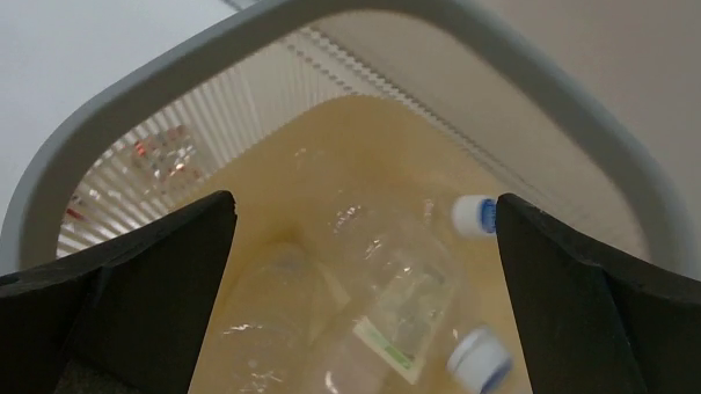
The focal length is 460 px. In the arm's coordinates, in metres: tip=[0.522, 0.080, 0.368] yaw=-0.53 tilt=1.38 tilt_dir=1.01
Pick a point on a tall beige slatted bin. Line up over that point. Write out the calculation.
Tall beige slatted bin: at (130, 182)
Going straight down, the gripper lands at: (322, 332)
Error right in the picture ≈ -0.203 m
Error up in the picture ≈ 0.128 m
Picture right, in the arm's axes = (cos(yaw), sin(yaw)) = (cos(-0.53), sin(-0.53)) = (0.863, -0.506)
Picture up, in the arm's axes = (-sin(yaw), cos(yaw)) = (0.506, 0.863)
Move = error right × picture right + error up × picture up = -0.203 × (0.863, -0.506) + 0.128 × (0.506, 0.863) = (-0.110, 0.213) m
New position = tip + move = (0.522, 0.080) + (-0.110, 0.213) = (0.412, 0.293) m
Length of the move = √((-0.110)² + 0.213²) = 0.240 m
Lined up before the move (within 0.02 m)? 0.240 ≥ 0.02, so no
